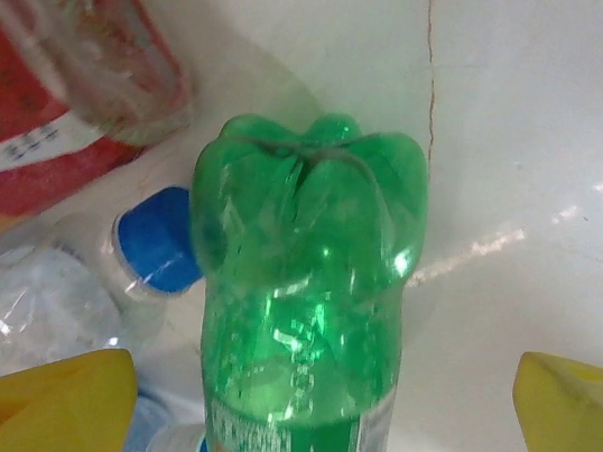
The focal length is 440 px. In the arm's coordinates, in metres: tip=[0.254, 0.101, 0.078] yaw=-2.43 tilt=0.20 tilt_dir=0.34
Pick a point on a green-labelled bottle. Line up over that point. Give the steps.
Green-labelled bottle: pixel (311, 220)
Going straight down, the gripper lands at: (334, 337)
Gap right in the picture ≈ -0.006 m
Gap up in the picture ≈ 0.029 m
Picture right, in the arm's axes = (cos(yaw), sin(yaw)) = (cos(-2.43), sin(-2.43)) = (-0.757, -0.653)
Picture up, in the arm's axes = (-sin(yaw), cos(yaw)) = (0.653, -0.757)
Move = gap right * picture right + gap up * picture up = -0.006 * (-0.757, -0.653) + 0.029 * (0.653, -0.757) = (0.023, -0.018) m
New position = tip + move = (0.254, 0.101) + (0.023, -0.018) = (0.277, 0.083) m
Length of the move = sqrt(0.023^2 + (-0.018)^2) = 0.029 m
Lined up to begin with (within 0.02 m)? 0.029 >= 0.02, so no
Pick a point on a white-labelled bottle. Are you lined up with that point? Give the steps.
White-labelled bottle: pixel (91, 288)
Going straight down, the gripper lands at: (334, 337)
Gap right in the picture ≈ -0.075 m
Gap up in the picture ≈ -0.003 m
Picture right, in the arm's axes = (cos(yaw), sin(yaw)) = (cos(-2.43), sin(-2.43)) = (-0.757, -0.653)
Picture up, in the arm's axes = (-sin(yaw), cos(yaw)) = (0.653, -0.757)
Move = gap right * picture right + gap up * picture up = -0.075 * (-0.757, -0.653) + (-0.003) * (0.653, -0.757) = (0.055, 0.051) m
New position = tip + move = (0.254, 0.101) + (0.055, 0.051) = (0.309, 0.152) m
Length of the move = sqrt(0.055^2 + 0.051^2) = 0.075 m
Lined up (within 0.02 m)? 0.075 >= 0.02, so no
